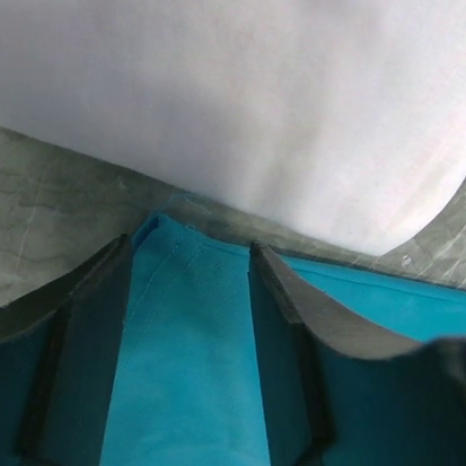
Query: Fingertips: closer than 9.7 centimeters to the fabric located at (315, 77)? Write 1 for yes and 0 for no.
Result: 1
